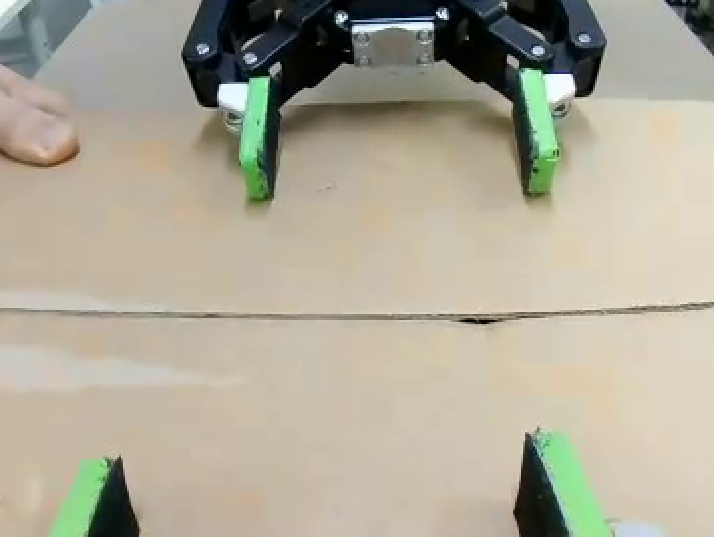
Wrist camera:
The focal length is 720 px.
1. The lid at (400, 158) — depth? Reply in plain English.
The depth is 25.5 cm.
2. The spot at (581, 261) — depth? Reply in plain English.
The depth is 21.2 cm.
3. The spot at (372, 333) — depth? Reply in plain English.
The depth is 19.3 cm.
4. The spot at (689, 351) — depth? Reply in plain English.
The depth is 18.3 cm.
